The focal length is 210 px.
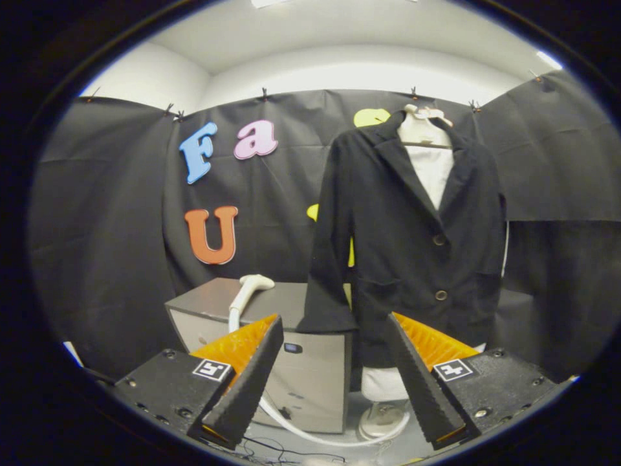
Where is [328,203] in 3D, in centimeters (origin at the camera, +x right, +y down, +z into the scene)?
(3.9, -7.4, 45.9)

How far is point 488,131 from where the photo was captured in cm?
69.4

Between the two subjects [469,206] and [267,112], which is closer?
[469,206]

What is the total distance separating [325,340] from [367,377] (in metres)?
0.162

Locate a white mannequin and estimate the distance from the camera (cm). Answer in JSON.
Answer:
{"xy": [430, 168], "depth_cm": 37.9}

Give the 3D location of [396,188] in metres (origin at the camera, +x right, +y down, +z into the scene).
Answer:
(0.164, -0.102, 0.378)

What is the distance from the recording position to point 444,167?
372mm

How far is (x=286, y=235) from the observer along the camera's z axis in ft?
2.941

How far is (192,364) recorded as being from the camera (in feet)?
0.219

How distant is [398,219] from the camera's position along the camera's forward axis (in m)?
0.375

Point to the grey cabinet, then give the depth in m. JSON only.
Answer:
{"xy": [300, 369], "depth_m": 0.441}

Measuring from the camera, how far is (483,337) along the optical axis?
0.340 m

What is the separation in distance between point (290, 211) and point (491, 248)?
735 mm

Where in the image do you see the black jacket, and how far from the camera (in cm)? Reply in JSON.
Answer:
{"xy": [409, 239], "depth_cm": 36.8}

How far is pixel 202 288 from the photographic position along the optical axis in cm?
65.8

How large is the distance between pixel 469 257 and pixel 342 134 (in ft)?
1.398

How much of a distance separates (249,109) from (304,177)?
0.560 m

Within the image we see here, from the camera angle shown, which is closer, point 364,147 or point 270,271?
point 364,147

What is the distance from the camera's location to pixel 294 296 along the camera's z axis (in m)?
0.604
